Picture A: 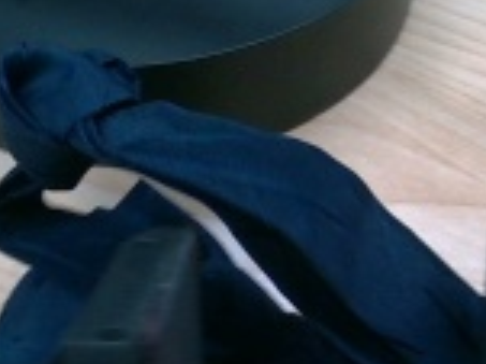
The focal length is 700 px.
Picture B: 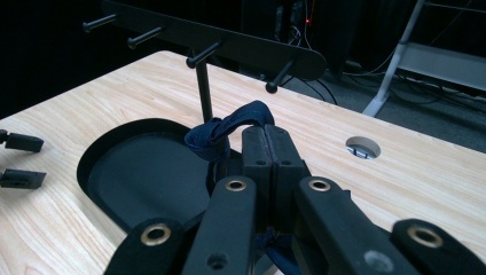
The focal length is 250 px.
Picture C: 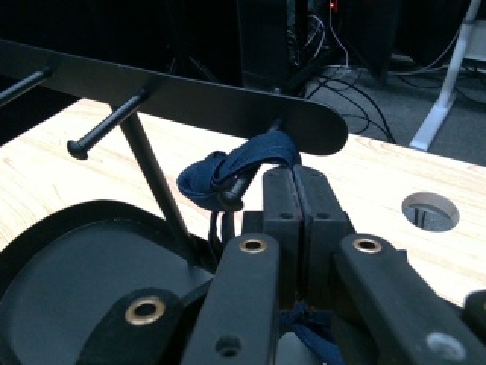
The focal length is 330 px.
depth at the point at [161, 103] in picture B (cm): 47.5
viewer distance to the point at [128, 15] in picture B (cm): 25.4
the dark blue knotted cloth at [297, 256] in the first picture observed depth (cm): 9.4
